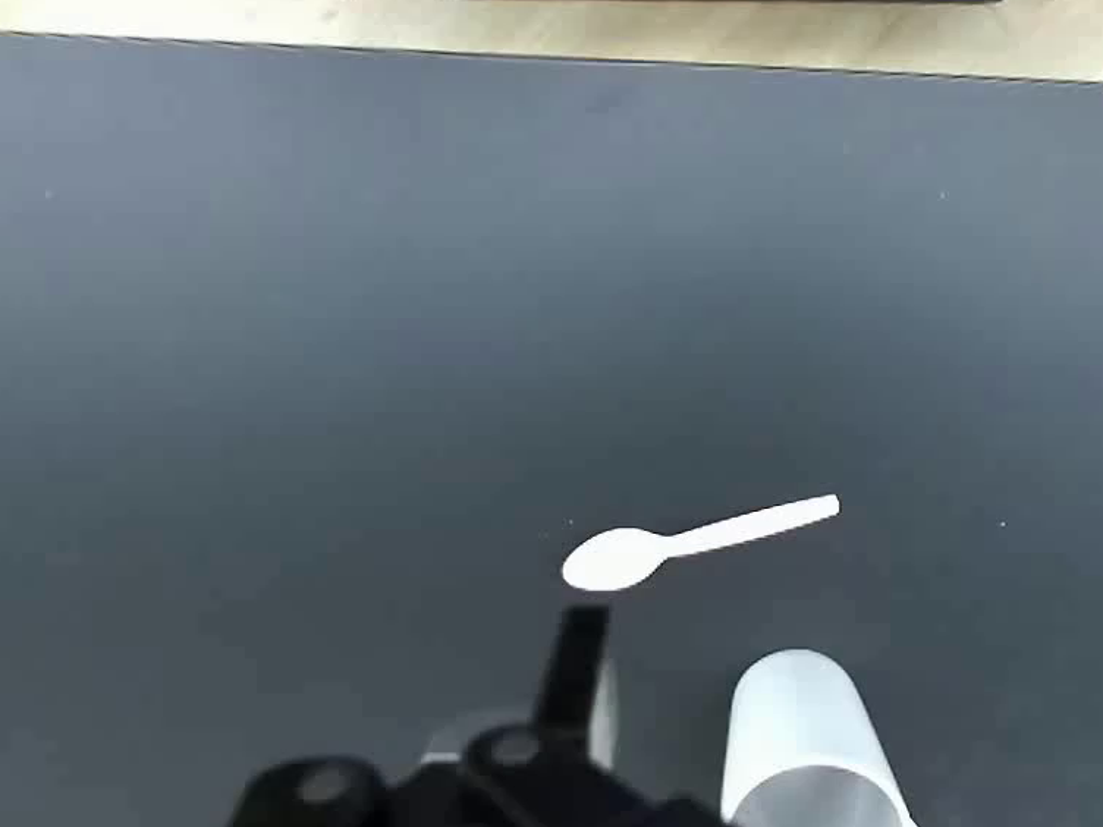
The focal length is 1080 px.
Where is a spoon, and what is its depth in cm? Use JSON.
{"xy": [697, 540], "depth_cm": 56.5}
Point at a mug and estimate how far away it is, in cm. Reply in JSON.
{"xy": [798, 732], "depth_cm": 48.8}
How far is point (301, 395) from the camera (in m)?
0.545
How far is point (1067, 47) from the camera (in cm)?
115.4
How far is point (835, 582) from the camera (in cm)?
57.3
